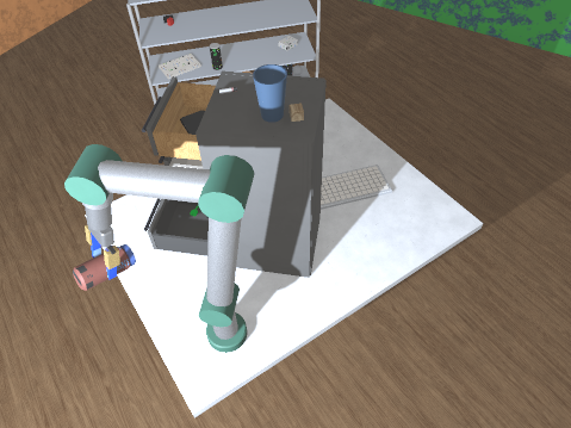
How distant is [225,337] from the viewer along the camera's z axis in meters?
1.363

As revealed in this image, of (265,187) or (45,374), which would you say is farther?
(45,374)

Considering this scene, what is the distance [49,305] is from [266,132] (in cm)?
189.7

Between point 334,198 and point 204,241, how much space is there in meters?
0.468

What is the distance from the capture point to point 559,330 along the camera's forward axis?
93.27 inches

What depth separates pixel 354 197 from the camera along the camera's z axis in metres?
1.705

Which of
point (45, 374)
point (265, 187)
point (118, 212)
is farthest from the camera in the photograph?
point (45, 374)

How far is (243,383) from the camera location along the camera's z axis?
1.346 metres

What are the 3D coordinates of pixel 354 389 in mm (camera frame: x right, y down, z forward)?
(297, 756, 2217)

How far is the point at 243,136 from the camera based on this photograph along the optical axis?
3.692 ft

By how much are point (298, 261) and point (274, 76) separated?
0.568 meters

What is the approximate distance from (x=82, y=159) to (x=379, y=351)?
1.734 meters

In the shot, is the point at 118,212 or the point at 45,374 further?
the point at 45,374

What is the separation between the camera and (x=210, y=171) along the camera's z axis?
922mm

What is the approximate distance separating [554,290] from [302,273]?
1600 millimetres

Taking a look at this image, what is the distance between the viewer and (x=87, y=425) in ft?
7.022

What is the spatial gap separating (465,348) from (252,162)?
1618mm

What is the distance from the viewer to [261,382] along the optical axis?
2.244m

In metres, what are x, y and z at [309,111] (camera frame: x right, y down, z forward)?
(0.055, -0.239, 1.174)

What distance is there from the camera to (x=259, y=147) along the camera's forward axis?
44.79 inches

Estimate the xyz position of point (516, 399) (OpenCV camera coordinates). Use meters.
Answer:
(0.967, 0.777, 2.178)

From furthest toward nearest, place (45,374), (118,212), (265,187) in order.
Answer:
(45,374) → (118,212) → (265,187)
